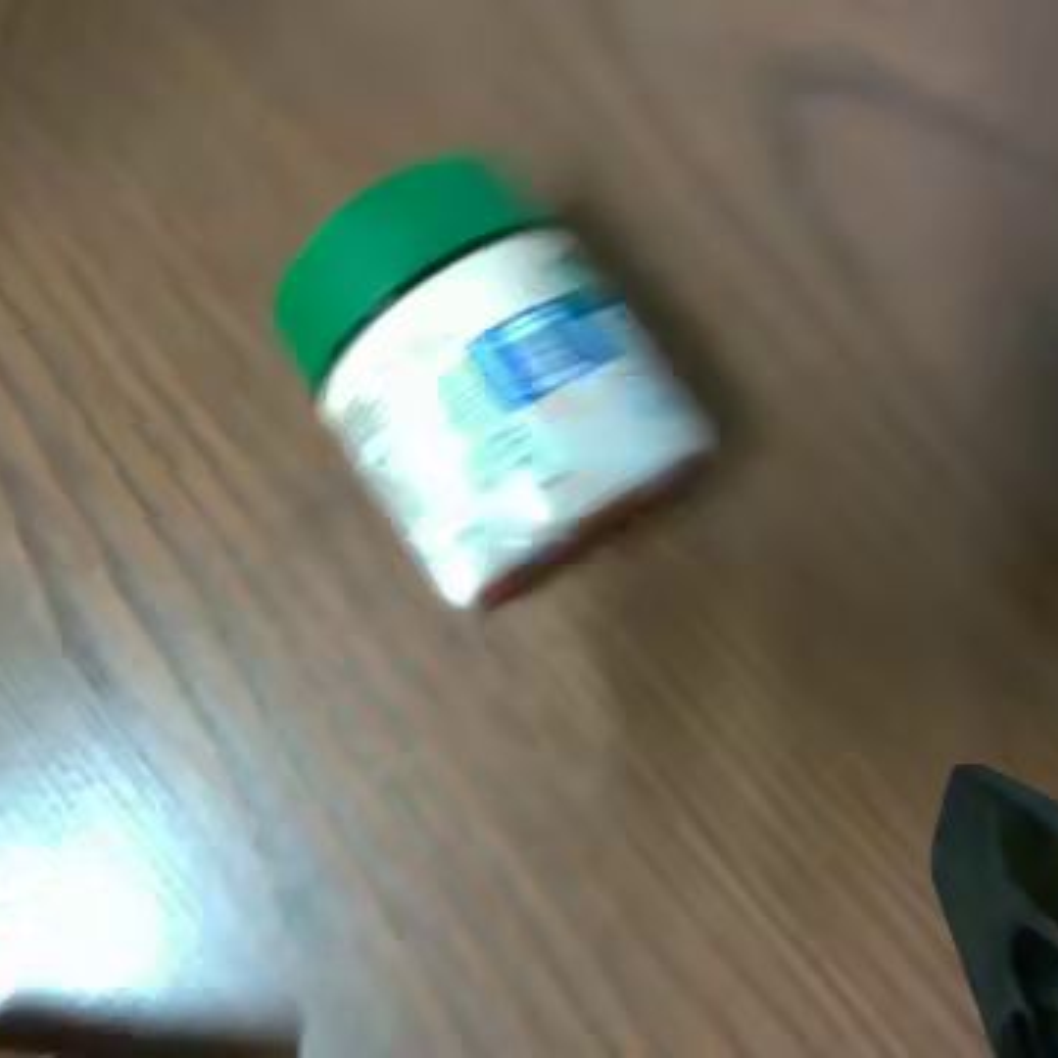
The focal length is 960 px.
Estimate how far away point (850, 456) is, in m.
0.246
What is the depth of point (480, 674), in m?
0.241
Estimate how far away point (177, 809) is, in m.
0.239
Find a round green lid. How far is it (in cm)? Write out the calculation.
Pixel: (448, 204)
Opposite edges: (280, 334), (497, 173)
Apparent size = √((497 − 280)² + (334 − 173)²) = 270 px
Actual size ≈ 5.9 cm
Distance = focal length × actual size / apparent size = 960 × 5.9 / 270 = 21.0 cm
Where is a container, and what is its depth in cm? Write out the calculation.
Pixel: (512, 415)
Opposite edges: (355, 197), (592, 534)
Apparent size = √((592 − 355)² + (534 − 197)²) = 412 px
Actual size ≈ 8.7 cm
Distance = focal length × actual size / apparent size = 960 × 8.7 / 412 = 20.3 cm
